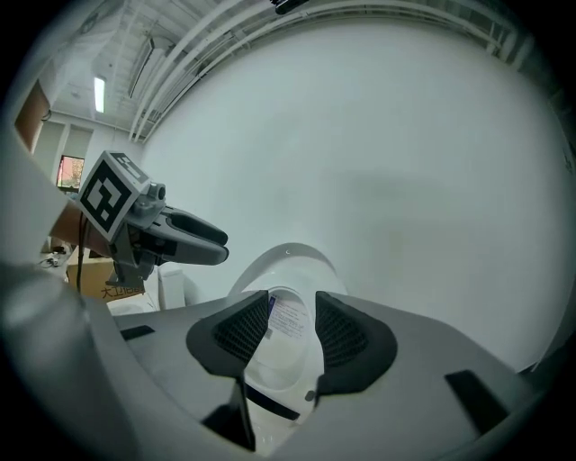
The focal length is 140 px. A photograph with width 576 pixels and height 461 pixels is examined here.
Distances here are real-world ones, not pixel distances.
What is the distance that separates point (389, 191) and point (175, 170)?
147.9 centimetres

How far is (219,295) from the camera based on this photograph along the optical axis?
2.071 feet

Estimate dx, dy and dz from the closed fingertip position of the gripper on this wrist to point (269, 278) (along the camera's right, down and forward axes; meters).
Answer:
(-0.059, 0.129, 0.338)

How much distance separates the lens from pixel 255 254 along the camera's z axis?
53.3 cm

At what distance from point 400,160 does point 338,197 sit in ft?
0.783

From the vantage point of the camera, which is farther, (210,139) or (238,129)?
(210,139)

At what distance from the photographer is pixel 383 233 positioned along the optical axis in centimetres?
35.7

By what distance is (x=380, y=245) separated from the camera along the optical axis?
0.361 meters

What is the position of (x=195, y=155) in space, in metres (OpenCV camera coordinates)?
(-0.666, -0.504, 0.798)

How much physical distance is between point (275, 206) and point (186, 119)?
151.1 centimetres

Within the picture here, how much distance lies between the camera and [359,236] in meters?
0.385

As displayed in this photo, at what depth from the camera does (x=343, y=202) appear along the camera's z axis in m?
0.407

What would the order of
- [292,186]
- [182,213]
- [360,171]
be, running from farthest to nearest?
[292,186], [360,171], [182,213]

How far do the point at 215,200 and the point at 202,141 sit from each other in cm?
51.9

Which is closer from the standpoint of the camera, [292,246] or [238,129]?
[292,246]

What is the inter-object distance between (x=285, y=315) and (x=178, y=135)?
1.783m

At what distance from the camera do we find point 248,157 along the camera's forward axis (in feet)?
1.889

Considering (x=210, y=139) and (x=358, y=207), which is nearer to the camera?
(x=358, y=207)

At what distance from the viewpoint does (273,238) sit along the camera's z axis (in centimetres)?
50.1

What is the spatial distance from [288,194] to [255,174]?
193 millimetres

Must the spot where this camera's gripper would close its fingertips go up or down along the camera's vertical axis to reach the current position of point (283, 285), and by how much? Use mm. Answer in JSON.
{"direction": "down", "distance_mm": 145}

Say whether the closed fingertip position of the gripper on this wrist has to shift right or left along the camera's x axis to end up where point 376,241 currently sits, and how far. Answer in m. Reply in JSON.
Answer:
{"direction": "right", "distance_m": 0.271}

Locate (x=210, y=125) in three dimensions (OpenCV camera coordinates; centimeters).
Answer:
(-56.0, -71.3, 75.8)

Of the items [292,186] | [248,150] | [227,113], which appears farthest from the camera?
[227,113]

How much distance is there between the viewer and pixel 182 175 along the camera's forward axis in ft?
2.856

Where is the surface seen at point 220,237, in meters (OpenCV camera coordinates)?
(-0.122, 0.021, 0.225)

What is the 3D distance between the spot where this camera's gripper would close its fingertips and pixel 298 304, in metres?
0.345
